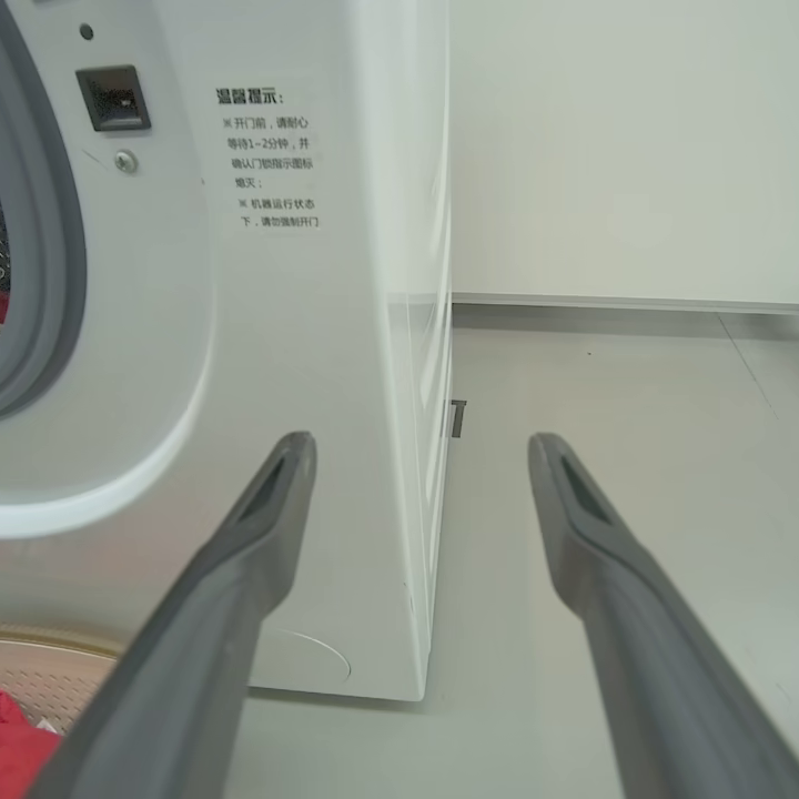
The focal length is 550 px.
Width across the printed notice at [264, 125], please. 1.4 inches
